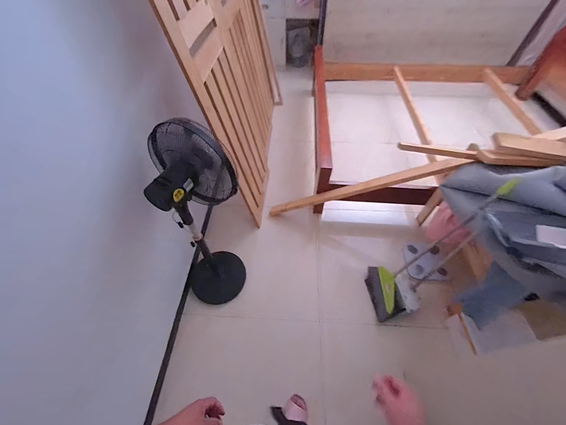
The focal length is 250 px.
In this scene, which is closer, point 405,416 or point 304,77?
point 405,416

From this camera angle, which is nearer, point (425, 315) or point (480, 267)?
point (480, 267)

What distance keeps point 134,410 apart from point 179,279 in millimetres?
553

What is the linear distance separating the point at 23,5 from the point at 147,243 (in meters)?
0.79

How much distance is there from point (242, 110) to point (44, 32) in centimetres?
88.2

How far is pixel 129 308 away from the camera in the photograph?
1049 millimetres

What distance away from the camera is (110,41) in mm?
829

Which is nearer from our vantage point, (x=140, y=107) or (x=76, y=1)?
(x=76, y=1)

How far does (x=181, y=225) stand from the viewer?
1.00 m

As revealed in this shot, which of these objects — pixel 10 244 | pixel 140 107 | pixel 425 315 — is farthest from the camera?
pixel 425 315

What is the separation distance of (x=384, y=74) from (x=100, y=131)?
2493mm

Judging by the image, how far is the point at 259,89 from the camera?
5.936 ft

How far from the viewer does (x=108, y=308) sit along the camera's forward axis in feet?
3.18

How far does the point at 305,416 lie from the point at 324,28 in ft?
9.40

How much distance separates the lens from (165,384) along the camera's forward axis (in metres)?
1.16

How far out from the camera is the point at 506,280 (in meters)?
0.96

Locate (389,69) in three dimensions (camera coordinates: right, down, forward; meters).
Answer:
(1.017, -1.356, 2.360)

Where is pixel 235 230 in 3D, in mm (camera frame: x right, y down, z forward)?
(-317, 123, 1653)

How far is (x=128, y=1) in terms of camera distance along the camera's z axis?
2.821 feet

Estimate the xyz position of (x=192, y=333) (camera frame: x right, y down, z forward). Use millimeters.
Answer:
(-465, 623, 1272)

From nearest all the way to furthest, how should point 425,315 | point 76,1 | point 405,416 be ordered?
1. point 405,416
2. point 76,1
3. point 425,315

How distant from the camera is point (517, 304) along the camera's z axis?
36.06 inches

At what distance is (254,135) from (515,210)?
132.9 cm
